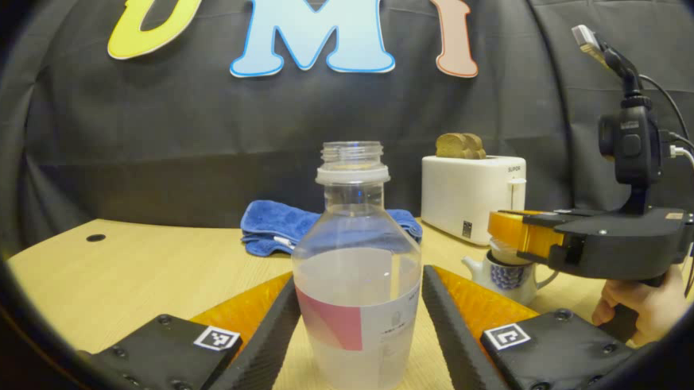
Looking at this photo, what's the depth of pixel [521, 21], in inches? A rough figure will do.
20 inches

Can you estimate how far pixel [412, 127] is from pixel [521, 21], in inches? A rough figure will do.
25 inches

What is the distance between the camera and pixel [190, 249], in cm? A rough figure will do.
43 centimeters

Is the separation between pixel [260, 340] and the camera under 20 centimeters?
Yes

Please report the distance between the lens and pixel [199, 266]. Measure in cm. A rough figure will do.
37 centimeters

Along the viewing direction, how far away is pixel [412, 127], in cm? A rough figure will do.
54 centimeters

